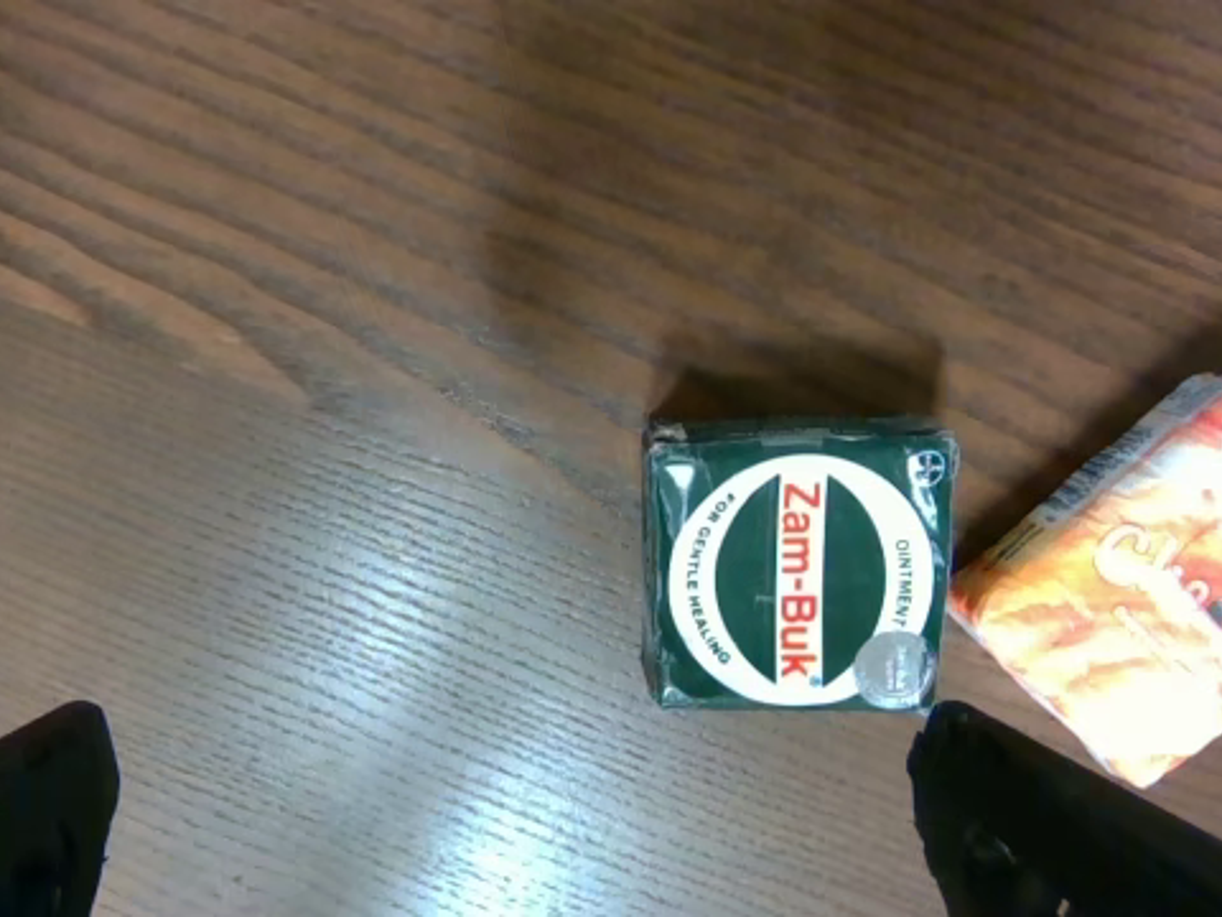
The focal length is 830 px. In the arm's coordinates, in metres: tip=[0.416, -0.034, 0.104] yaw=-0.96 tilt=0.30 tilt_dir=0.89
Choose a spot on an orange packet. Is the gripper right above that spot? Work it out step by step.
Orange packet: at (1136, 602)
Where the gripper would land: (540, 522)
Error right in the image ≈ 0.123 m
Error up in the image ≈ -0.006 m
Image right, in the arm's axes = (cos(yaw), sin(yaw)) = (cos(-0.96), sin(-0.96)) = (0.574, -0.819)
Image up, in the arm's axes = (-sin(yaw), cos(yaw)) = (0.819, 0.574)
Move = error right × image right + error up × image up = 0.123 × (0.574, -0.819) + (-0.006) × (0.819, 0.574) = (0.066, -0.104) m
Target = tip + move = (0.416, -0.034) + (0.066, -0.104) = (0.482, -0.138) m
Length of the move = √(0.066² + (-0.104)²) = 0.123 m
Lined up (within 0.02 m)? 0.123 ≥ 0.02, so no
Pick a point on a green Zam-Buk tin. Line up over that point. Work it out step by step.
Green Zam-Buk tin: at (795, 505)
Where the gripper would land: (540, 522)
Error right in the image ≈ 0.055 m
Error up in the image ≈ 0.012 m
Image right, in the arm's axes = (cos(yaw), sin(yaw)) = (cos(-0.96), sin(-0.96)) = (0.574, -0.819)
Image up, in the arm's axes = (-sin(yaw), cos(yaw)) = (0.819, 0.574)
Move = error right × image right + error up × image up = 0.055 × (0.574, -0.819) + 0.012 × (0.819, 0.574) = (0.041, -0.038) m
Target = tip + move = (0.416, -0.034) + (0.041, -0.038) = (0.457, -0.072) m
Length of the move = √(0.041² + (-0.038)²) = 0.056 m
Lined up before moving (within 0.02 m)? 0.056 ≥ 0.02, so no
